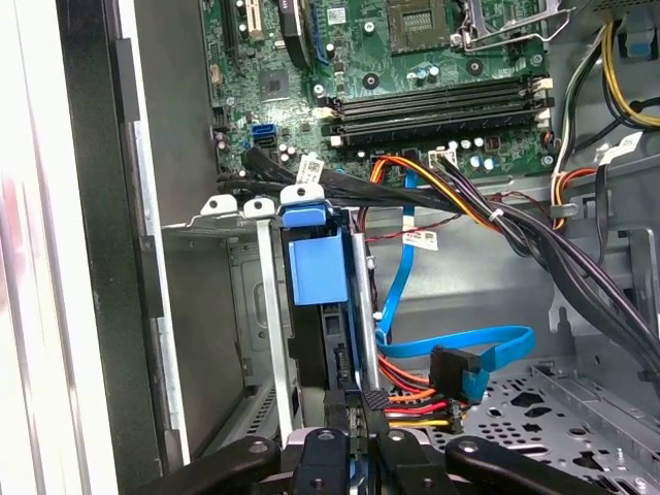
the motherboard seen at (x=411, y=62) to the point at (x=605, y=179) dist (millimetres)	152
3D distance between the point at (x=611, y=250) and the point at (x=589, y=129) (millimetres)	89
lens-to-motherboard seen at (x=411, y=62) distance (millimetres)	295
